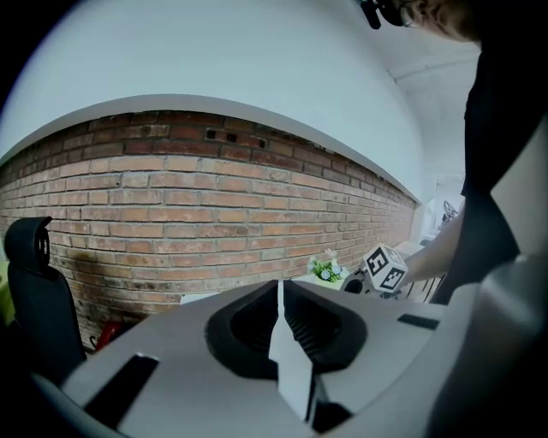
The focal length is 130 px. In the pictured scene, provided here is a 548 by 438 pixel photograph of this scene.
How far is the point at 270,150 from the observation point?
495 millimetres

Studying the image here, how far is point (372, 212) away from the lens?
3.052 ft

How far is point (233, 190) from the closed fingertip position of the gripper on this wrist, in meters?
0.423

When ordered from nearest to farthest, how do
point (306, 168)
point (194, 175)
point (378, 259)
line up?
point (378, 259), point (194, 175), point (306, 168)

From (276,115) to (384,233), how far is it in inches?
57.59

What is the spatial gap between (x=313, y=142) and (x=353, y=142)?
7.40 inches

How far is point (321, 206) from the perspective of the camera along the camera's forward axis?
0.664 m

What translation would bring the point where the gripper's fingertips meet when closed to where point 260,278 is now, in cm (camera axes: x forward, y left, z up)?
(46.9, 7.9, -23.4)

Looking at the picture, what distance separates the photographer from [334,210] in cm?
71.1

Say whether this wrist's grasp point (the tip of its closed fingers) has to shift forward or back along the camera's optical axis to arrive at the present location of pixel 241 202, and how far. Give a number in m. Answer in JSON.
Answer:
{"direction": "forward", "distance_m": 0.376}

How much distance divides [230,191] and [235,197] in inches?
1.09

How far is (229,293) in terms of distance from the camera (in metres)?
0.082

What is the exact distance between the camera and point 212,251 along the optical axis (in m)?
0.468

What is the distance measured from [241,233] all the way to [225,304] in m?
0.453

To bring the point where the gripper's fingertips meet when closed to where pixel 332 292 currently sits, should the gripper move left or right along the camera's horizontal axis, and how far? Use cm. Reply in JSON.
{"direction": "right", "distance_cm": 3.2}

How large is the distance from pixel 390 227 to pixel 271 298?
1735 millimetres

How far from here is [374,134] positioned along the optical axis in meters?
0.570

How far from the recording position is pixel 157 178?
0.343m

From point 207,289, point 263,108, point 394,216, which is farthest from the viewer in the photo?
point 394,216

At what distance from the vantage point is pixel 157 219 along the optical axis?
1.195ft

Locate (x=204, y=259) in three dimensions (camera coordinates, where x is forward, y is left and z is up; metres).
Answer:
(0.457, 0.280, -0.163)

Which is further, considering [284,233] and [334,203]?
[334,203]

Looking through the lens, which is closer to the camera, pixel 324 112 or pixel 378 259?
pixel 378 259

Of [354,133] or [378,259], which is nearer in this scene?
[378,259]

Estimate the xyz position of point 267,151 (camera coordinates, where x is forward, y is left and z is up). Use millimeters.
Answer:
(492, 33, 271)

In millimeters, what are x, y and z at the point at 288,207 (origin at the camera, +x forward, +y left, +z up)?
(577, -56, 49)

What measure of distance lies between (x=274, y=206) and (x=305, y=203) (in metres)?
0.164
